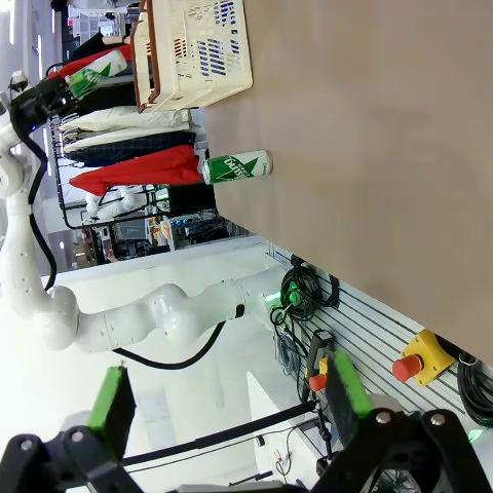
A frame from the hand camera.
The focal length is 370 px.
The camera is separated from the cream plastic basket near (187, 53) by 657 mm.
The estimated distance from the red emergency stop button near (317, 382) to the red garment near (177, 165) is 1527 mm.
